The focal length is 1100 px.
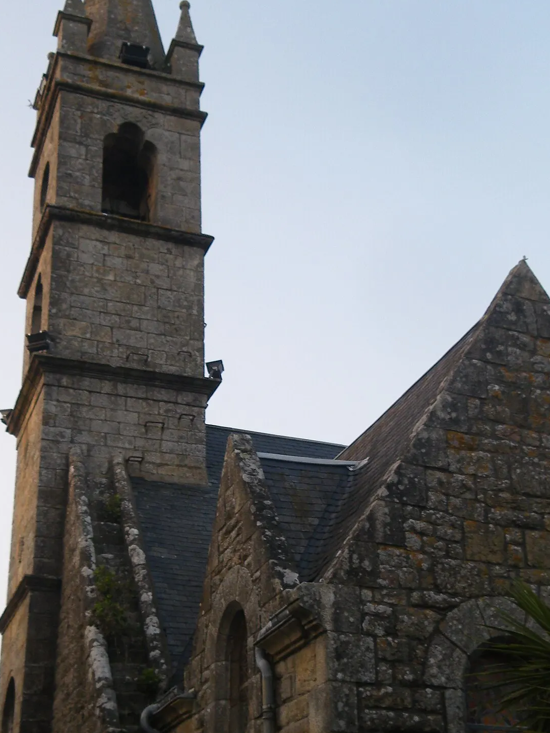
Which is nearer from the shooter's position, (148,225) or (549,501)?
(549,501)

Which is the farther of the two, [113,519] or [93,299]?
[93,299]

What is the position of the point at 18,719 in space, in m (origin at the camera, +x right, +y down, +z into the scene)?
(-2.95, 4.04, 12.33)

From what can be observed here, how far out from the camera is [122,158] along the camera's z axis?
1762 cm

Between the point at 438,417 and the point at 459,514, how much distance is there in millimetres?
657

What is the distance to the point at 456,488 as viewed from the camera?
700cm

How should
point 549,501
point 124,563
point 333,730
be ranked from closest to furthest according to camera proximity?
1. point 333,730
2. point 549,501
3. point 124,563

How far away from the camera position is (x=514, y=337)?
7704 millimetres

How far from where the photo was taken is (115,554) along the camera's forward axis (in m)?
12.1

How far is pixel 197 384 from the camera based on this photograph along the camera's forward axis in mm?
14938

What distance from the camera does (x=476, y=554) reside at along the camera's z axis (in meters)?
6.88

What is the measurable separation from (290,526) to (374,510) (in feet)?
4.91

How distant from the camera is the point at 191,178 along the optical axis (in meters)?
16.9

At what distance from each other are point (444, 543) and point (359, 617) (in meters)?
0.83

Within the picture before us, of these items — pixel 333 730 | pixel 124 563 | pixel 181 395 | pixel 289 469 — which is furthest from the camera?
pixel 181 395

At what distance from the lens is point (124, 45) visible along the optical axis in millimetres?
18082

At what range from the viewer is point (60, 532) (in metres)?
13.3

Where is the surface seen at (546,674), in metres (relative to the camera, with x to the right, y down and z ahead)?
(1.33, 1.51, 5.30)

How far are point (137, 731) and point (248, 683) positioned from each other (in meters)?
2.61

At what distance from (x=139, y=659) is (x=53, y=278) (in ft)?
20.7

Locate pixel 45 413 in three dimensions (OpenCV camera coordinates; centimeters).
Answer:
(-292, 60, 1401)

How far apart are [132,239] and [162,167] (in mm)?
1491

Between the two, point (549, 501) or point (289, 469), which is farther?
point (289, 469)
